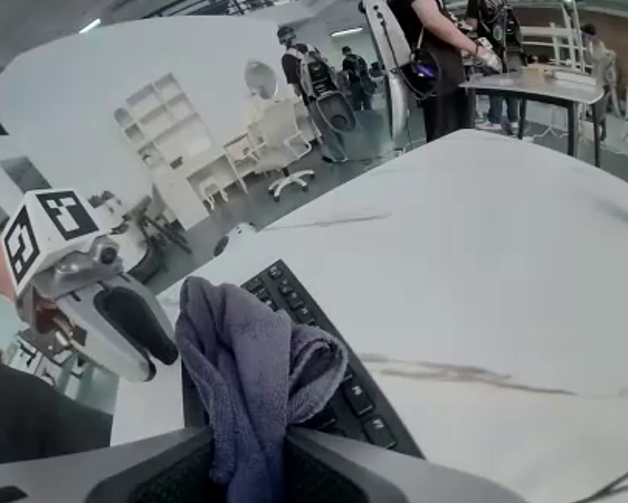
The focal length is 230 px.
Tell me the distance from the camera to point column 53, row 177. Round it.
1.89 meters
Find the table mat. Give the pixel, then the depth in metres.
I don't see any table mat in this image.
